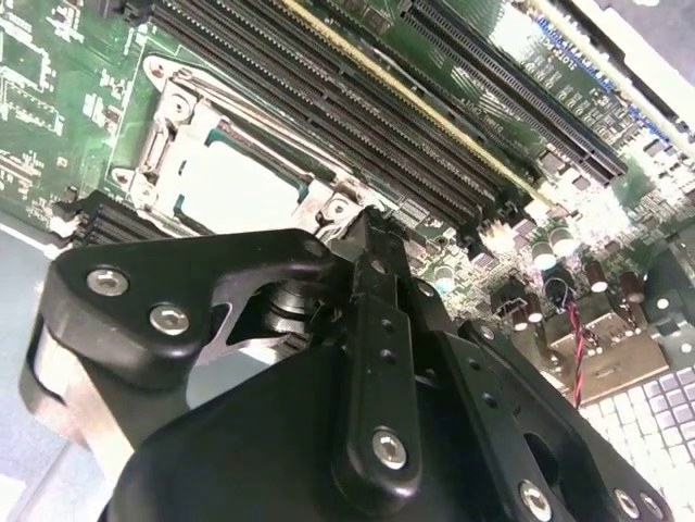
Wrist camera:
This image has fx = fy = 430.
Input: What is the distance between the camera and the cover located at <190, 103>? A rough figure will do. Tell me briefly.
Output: I'd say 0.15m.
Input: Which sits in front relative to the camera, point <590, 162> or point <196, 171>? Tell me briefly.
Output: Point <590, 162>.
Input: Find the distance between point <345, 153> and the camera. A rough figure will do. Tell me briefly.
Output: Its depth is about 0.16m.
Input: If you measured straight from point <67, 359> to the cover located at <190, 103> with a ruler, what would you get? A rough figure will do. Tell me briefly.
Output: Around 0.11m.
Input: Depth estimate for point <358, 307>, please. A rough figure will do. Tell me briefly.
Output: Point <358, 307> sits about 0.09m away.
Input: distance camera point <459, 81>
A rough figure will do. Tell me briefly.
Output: Somewhere near 0.14m.
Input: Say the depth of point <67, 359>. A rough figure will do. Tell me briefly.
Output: It's about 0.07m away.
